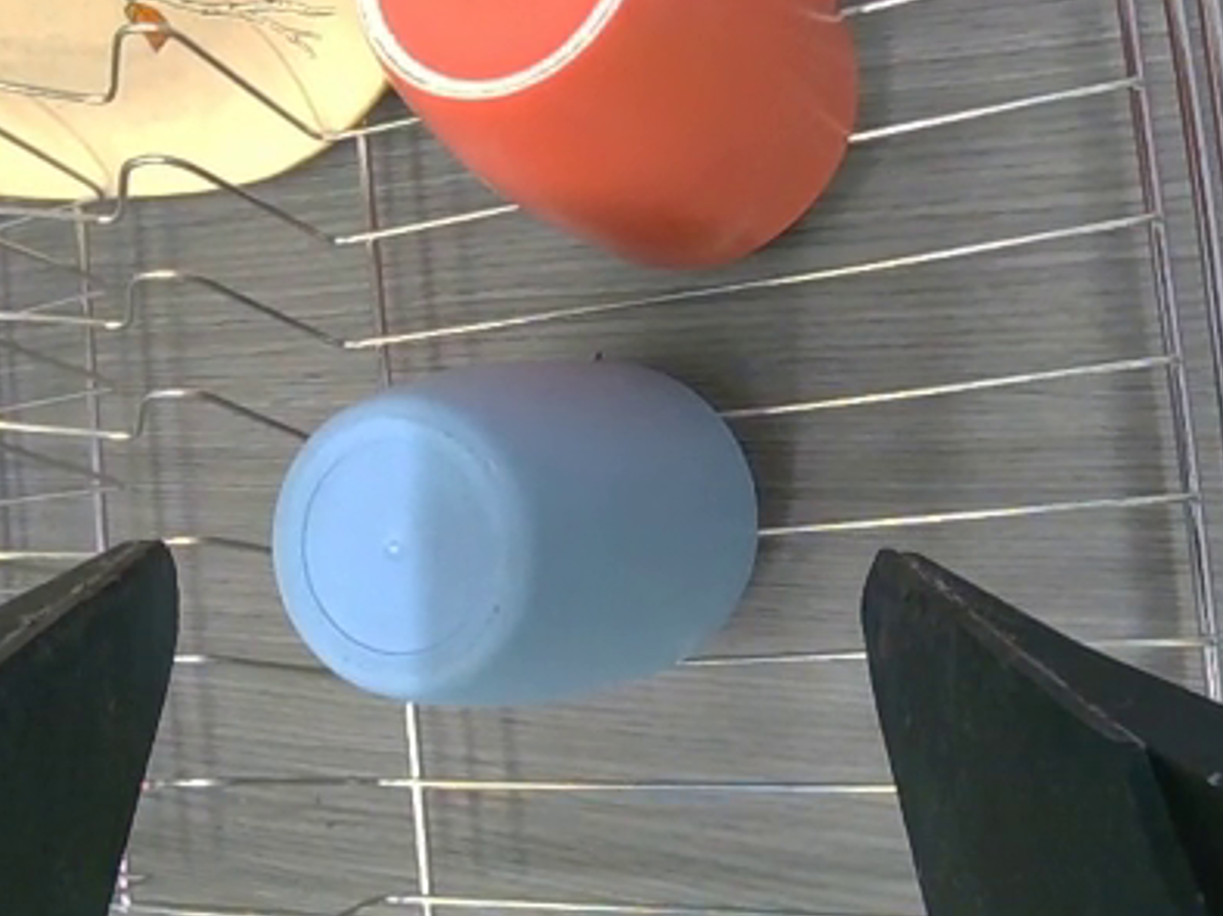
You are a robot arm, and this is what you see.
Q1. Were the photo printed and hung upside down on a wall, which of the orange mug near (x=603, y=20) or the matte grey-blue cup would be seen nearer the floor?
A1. the orange mug

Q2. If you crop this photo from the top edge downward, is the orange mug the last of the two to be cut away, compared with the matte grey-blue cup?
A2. no

